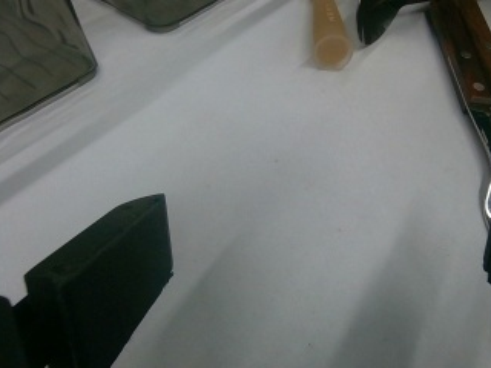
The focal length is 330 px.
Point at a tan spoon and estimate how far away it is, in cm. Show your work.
Pixel: (333, 45)
Edge pixels: (313, 35), (346, 34)
Apparent span = sqrt((346 - 313)^2 + (35 - 34)^2) = 33 px
True span ≈ 1.7 cm
Depth = focal length * true span / apparent span = 330 * 1.7 / 33 = 17.0 cm
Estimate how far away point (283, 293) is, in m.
0.113
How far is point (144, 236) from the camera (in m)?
0.073
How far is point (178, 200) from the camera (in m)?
0.127
